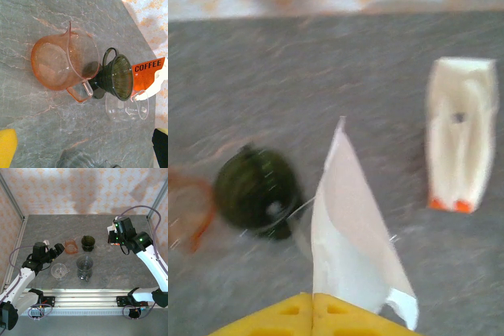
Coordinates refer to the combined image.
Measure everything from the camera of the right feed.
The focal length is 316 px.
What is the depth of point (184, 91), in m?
0.548
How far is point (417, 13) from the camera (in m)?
0.521
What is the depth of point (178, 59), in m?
0.577
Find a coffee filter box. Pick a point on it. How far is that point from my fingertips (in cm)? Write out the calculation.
Where the fingertips would meet: at (316, 309), depth ≈ 9.3 cm
Coffee filter box: at (459, 145), depth ≈ 33.0 cm
Forward = object depth − fingertip depth = 33.0 − 9.3 = 23.7 cm
Right of the fingertips ≈ 15.3 cm
Down from the fingertips ≈ -8.3 cm
Straight-line distance = √(forward² + right² + down²) = √(23.7² + 15.3² + (-8.3)²) = 29.4 cm
